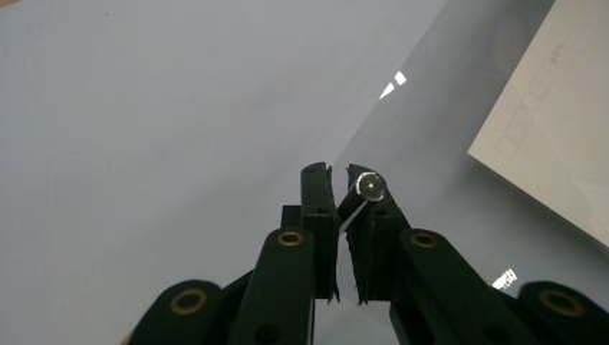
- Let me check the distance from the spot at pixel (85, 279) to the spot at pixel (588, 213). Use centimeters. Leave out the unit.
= 31.9
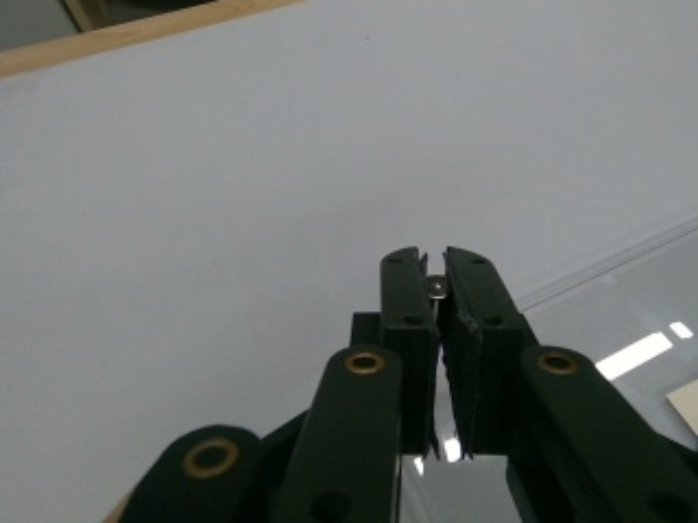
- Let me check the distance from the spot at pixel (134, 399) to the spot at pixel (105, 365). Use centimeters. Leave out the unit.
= 3.2
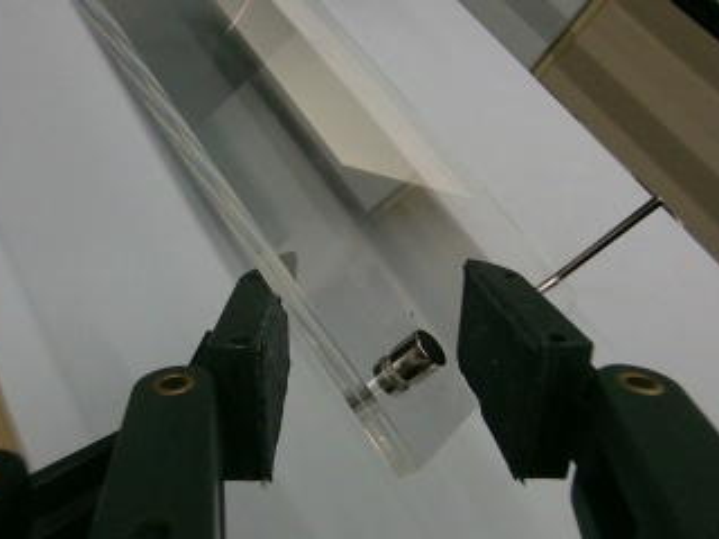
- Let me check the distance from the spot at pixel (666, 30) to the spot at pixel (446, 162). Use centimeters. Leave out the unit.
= 122.8
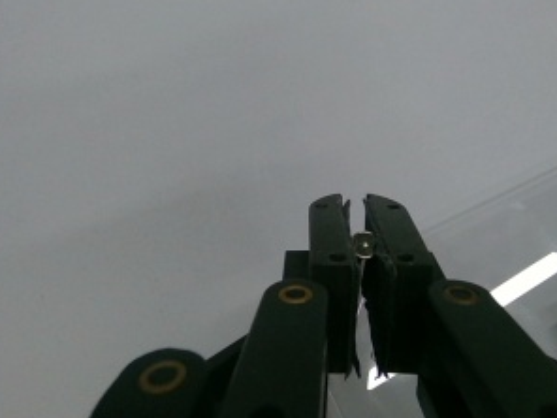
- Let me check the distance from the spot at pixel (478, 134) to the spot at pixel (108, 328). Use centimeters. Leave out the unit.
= 16.0
